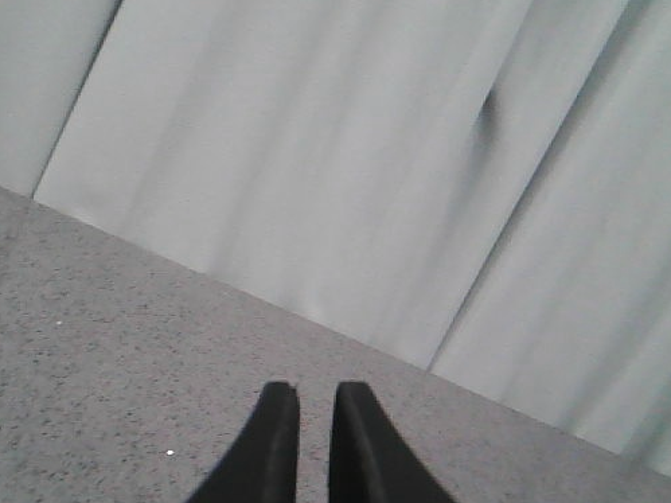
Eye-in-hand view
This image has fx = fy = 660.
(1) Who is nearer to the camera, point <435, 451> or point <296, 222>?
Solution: Point <435, 451>.
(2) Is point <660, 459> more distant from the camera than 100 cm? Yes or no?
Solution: No.
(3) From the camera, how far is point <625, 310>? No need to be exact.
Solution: 74 cm.
